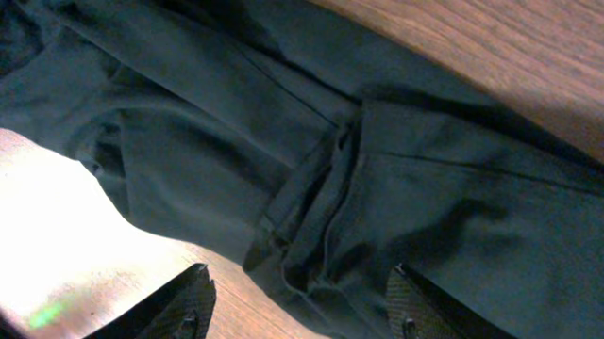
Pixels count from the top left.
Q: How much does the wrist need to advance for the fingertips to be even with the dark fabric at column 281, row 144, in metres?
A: 0.122 metres
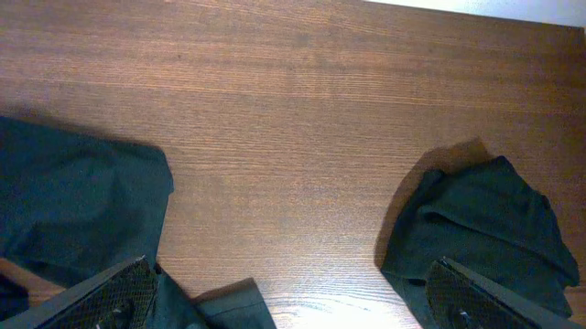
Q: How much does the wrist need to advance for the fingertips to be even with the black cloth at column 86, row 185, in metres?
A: 0.214 metres
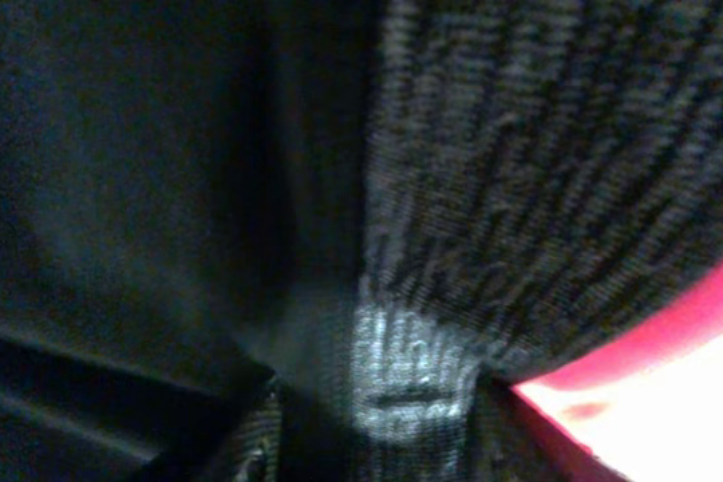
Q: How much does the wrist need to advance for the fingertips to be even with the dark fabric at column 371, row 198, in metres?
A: 0.008 metres
